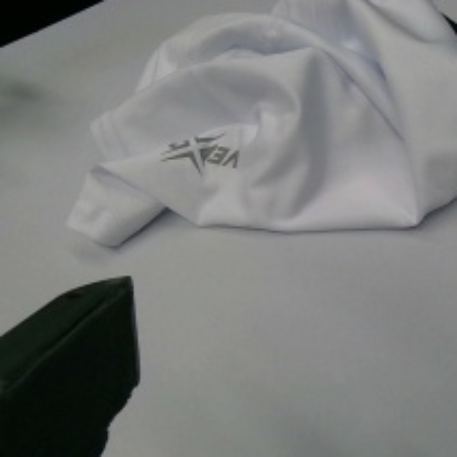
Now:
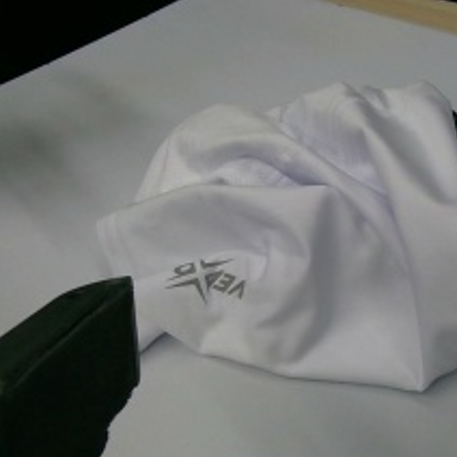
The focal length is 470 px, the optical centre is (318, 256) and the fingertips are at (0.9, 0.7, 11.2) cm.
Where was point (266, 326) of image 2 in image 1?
[261, 184]
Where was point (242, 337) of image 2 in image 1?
[238, 201]
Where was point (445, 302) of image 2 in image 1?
[432, 130]
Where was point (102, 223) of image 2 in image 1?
[96, 121]
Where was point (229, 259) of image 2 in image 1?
[222, 134]
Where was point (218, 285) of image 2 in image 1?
[213, 158]
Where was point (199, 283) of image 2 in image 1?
[194, 155]
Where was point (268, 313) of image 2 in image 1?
[263, 169]
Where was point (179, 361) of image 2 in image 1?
[179, 233]
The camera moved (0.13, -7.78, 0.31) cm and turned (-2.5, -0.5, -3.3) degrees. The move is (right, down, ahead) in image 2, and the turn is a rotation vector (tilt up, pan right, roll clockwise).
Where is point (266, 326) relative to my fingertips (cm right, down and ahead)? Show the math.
In image 1: (261, 184)
Lens distortion: small
Without the rotation = (261, 184) rotated by (2.5, 0.5, 3.3) degrees = (270, 160)
Parallax in y = 160 - 326 = -166 px
Pixels from centre = 160 - 256 = -96 px
Depth = (focal length · move down - pixels from centre · move ahead) / parallax = (470 · (-7.78) - (-96) · 0.31) / (-166) = (-3656.6 - (-29.76)) / (-166) = -3626.84 / (-166) = 21.8 cm
Right of the camera = (x - centre x) · depth / focal length = (266 - 318) · 21.8 / 470 = -2.4 cm
Down from the camera = (y - centre y) · depth / focal length = (326 - 256) · 21.8 / 470 = 3.2 cm
From the fingertips = (right, down, depth) - fingertips = (-2.4, 3.2, 21.8) - (0.9, 0.7, 11.2) = (-3.3, 2.5, 10.6) cm
Is that point where the fingertips would close? no
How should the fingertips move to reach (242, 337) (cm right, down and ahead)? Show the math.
In image 1: (238, 201)
Lens distortion: small
Without the rotation = (238, 201) rotated by (2.5, 0.5, 3.3) degrees = (246, 176)
Parallax in y = 176 - 337 = -161 px
Pixels from centre = 176 - 256 = -80 px
Depth = (focal length · move down - pixels from centre · move ahead) / parallax = (470 · (-7.78) - (-80) · 0.31) / (-161) = (-3656.6 - (-24.8)) / (-161) = -3631.8 / (-161) = 22.6 cm
Right of the camera = (x - centre x) · depth / focal length = (242 - 318) · 22.6 / 470 = -3.7 cm
Down from the camera = (y - centre y) · depth / focal length = (337 - 256) · 22.6 / 470 = 3.9 cm
From the fingertips = (right, down, depth) - fingertips = (-3.7, 3.9, 22.6) - (0.9, 0.7, 11.2) = (-4.6, 3.2, 11.4) cm
Is that point where the fingertips would close? no
